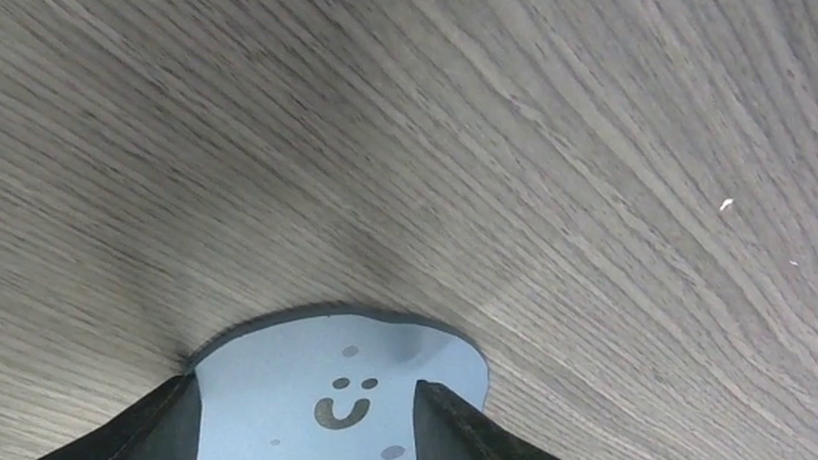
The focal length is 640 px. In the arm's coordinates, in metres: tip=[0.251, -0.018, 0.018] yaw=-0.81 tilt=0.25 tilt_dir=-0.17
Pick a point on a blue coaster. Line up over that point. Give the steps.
Blue coaster: pixel (308, 377)
Where the gripper would land: (297, 371)
Gap right in the picture ≈ 0.003 m
Gap up in the picture ≈ -0.003 m
Picture right, in the arm's axes = (cos(yaw), sin(yaw)) = (cos(-0.81), sin(-0.81)) = (0.689, -0.724)
Picture up, in the arm's axes = (-sin(yaw), cos(yaw)) = (0.724, 0.689)
Move = gap right · picture right + gap up · picture up = 0.003 · (0.689, -0.724) + (-0.003) · (0.724, 0.689) = (0.000, -0.004) m
New position = tip + move = (0.251, -0.018) + (0.000, -0.004) = (0.251, -0.022) m
Distance to move = √(0.000² + (-0.004)²) = 0.004 m
Lined up before the move (within 0.02 m)? 0.004 < 0.02, so yes
